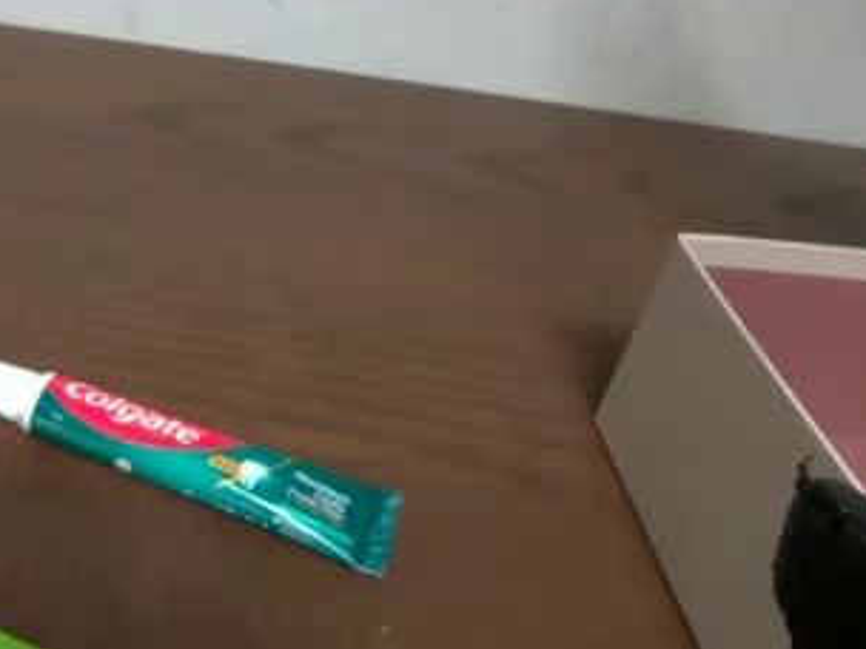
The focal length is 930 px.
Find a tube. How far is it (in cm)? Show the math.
Pixel: (240, 476)
Endpoints: (175, 490), (198, 426)
Apparent size = √((198 − 175)² + (490 − 426)²) = 68 px
Real size ≈ 2.2 cm
Depth = focal length × real size ÷ apparent size = 930 × 2.2 ÷ 68 = 30.1 cm
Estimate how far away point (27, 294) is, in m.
0.38
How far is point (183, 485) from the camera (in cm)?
29.8
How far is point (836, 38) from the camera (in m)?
0.62
